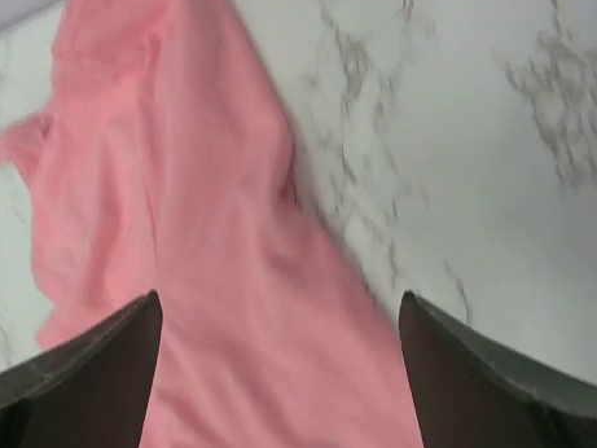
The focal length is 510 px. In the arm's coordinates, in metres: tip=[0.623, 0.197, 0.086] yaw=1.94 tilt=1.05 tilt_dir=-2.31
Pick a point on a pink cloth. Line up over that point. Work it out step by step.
Pink cloth: pixel (153, 159)
Going straight down, the gripper lands at: (380, 292)
Gap right in the picture ≈ -0.139 m
Gap up in the picture ≈ 0.068 m
Picture right, in the arm's axes = (cos(yaw), sin(yaw)) = (cos(1.94), sin(1.94)) = (-0.361, 0.933)
Picture up, in the arm's axes = (-sin(yaw), cos(yaw)) = (-0.933, -0.361)
Move = gap right × picture right + gap up × picture up = -0.139 × (-0.361, 0.933) + 0.068 × (-0.933, -0.361) = (-0.013, -0.154) m
Target = tip + move = (0.623, 0.197) + (-0.013, -0.154) = (0.610, 0.043) m
Distance to move = √((-0.013)² + (-0.154)²) = 0.155 m
Lined up before moving (within 0.02 m)? 0.155 ≥ 0.02, so no
